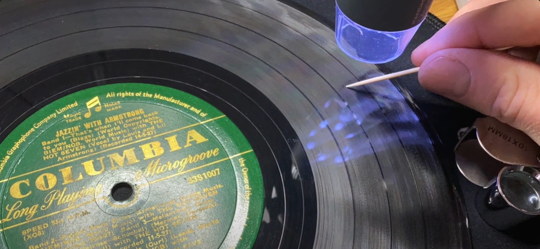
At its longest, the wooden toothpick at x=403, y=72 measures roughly 6.2cm.
